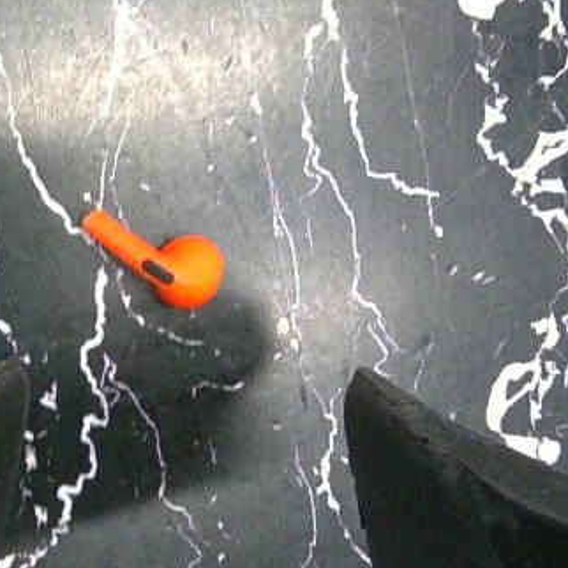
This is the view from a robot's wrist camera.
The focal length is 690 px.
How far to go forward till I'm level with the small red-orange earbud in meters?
0.020
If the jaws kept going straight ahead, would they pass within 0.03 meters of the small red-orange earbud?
yes
